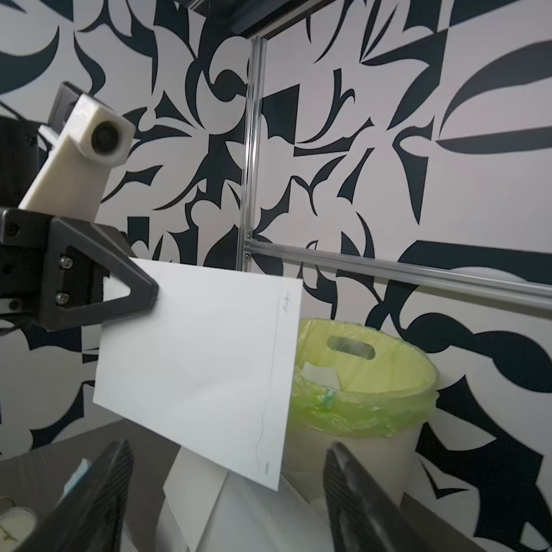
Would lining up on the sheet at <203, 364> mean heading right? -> no
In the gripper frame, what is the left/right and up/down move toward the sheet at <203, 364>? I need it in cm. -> Move 1.9cm to the left and 2.3cm down.
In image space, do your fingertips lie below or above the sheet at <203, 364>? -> In the picture, the fingertips are below the sheet at <203, 364>.
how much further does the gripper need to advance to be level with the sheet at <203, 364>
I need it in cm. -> Looks like 6.5cm.
